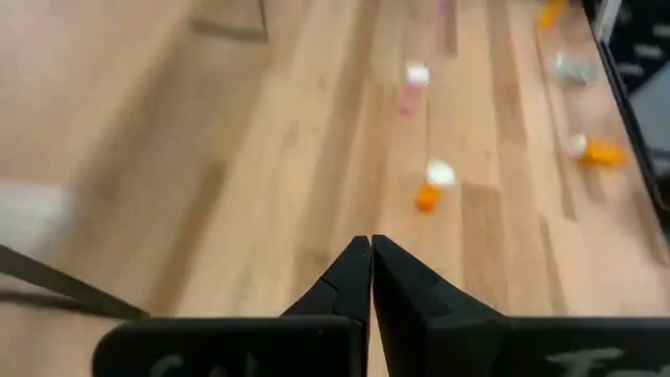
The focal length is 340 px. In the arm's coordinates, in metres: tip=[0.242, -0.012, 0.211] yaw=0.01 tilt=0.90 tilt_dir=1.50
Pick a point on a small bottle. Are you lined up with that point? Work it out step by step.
Small bottle: pixel (441, 178)
Where the gripper would land if it went straight down: (325, 344)
Offset right in the picture ≈ 0.104 m
Offset up in the picture ≈ 0.140 m
Picture right, in the arm's axes = (cos(yaw), sin(yaw)) = (cos(0.01), sin(0.01)) = (1.000, 0.010)
Picture up, in the arm's axes = (-sin(yaw), cos(yaw)) = (-0.010, 1.000)
Move = offset right * picture right + offset up * picture up = 0.104 * (1.000, 0.010) + 0.140 * (-0.010, 1.000) = (0.103, 0.141) m
Target = tip + move = (0.242, -0.012) + (0.103, 0.141) = (0.345, 0.129) m
Length of the move = sqrt(0.103^2 + 0.141^2) = 0.175 m
Lined up (within 0.02 m)? 0.175 >= 0.02, so no
